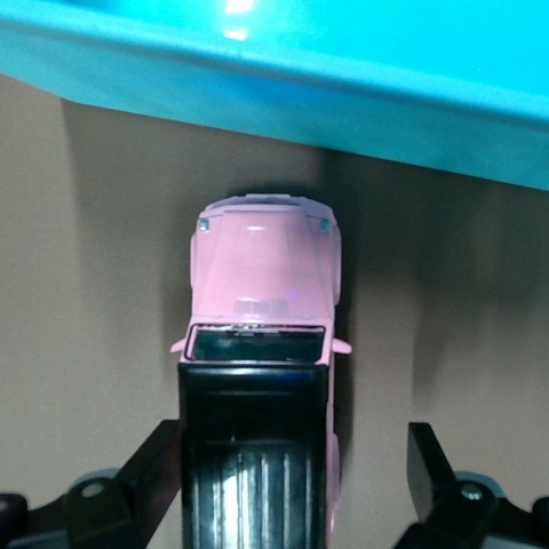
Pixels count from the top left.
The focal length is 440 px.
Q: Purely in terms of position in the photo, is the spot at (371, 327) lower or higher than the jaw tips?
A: higher
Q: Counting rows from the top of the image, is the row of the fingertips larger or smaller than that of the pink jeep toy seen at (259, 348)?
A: larger
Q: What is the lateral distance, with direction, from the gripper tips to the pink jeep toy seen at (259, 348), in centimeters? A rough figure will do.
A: 1 cm left
